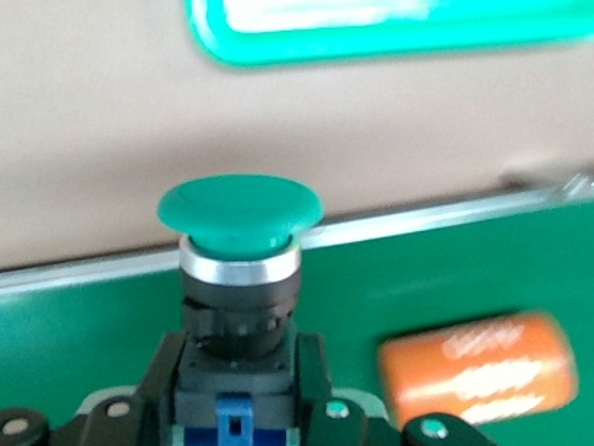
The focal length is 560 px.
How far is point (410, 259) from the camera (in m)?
0.279
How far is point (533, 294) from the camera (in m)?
0.288
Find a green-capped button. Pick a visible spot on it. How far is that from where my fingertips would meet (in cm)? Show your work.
Where the fingertips would meet: at (245, 368), depth: about 16.4 cm
Green-capped button: at (238, 218), depth: about 12.6 cm
Ahead = object depth - fingertip depth = 12.6 - 16.4 = -3.8 cm
Right of the fingertips: about 0.1 cm
Down from the fingertips: about -4.7 cm
Total distance = sqrt(ahead^2 + right^2 + down^2) = sqrt((-3.8)^2 + 0.1^2 + (-4.7)^2) = 6.0 cm
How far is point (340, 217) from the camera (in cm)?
34.7
